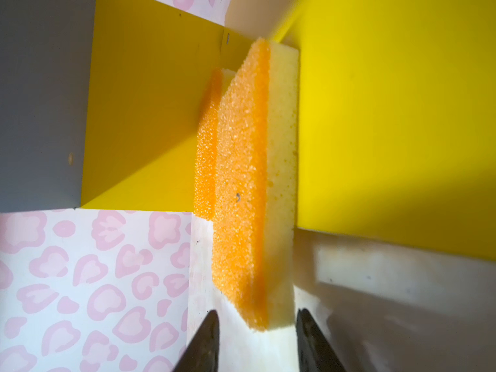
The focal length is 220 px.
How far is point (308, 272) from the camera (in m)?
0.11
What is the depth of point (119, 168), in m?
0.21
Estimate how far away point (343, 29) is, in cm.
7.7
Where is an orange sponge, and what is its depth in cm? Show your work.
Position in the image: (257, 142)
Edges: (252, 327), (257, 40)
Apparent size = √((257 − 252)² + (327 − 40)²) = 287 px
True size ≈ 11.6 cm
Depth = focal length × true size / apparent size = 220 × 11.6 / 287 = 8.9 cm
